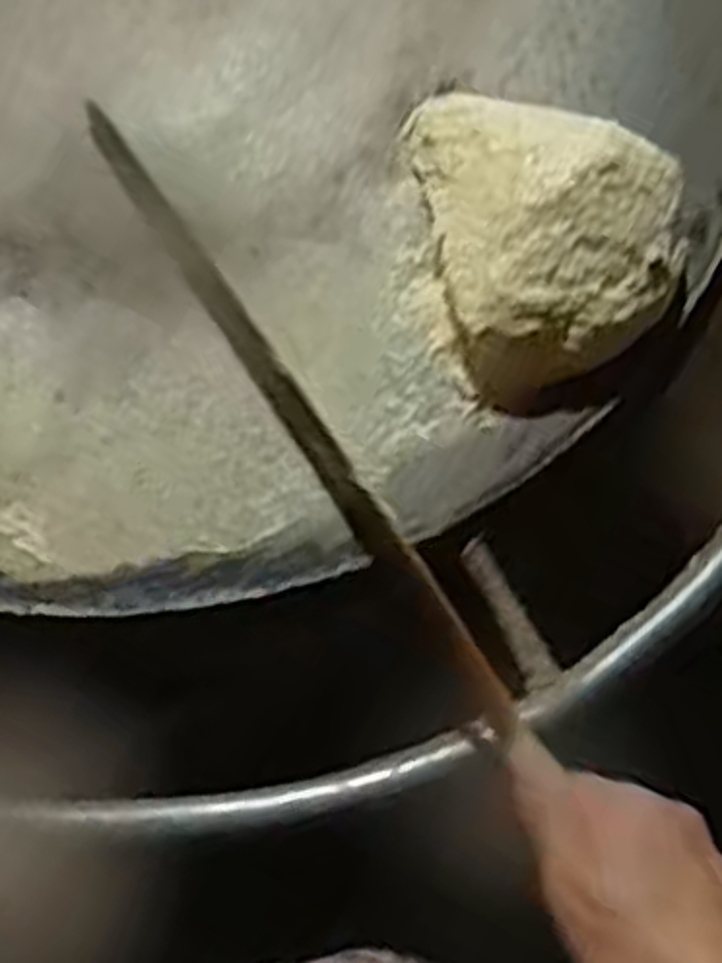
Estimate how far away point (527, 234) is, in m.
0.506
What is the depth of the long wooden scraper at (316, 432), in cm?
53.5
